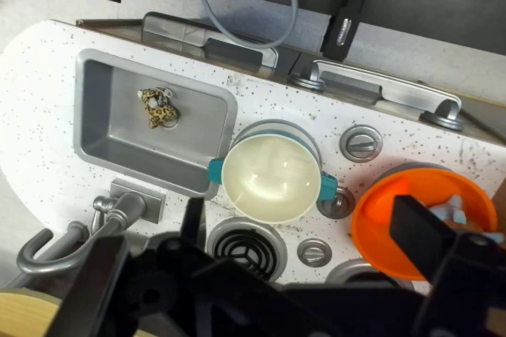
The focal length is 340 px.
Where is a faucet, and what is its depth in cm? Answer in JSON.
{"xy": [128, 208], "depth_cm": 55.4}
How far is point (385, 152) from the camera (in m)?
0.456
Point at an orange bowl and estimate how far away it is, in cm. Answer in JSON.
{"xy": [430, 184], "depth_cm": 40.6}
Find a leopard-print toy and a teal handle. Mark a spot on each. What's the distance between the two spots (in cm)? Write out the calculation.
Leopard-print toy: at (155, 96), depth ≈ 58.6 cm
Teal handle: at (328, 180), depth ≈ 45.7 cm
Gap in the image plane ≈ 29.7 cm
Depth gap = 58.6 − 45.7 = 12.9 cm
Total distance = √(gap in the image plane² + depth gap²) = √(29.7² + 12.9²) = 32.4 cm
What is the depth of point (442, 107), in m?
0.466
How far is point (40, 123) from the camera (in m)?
0.598
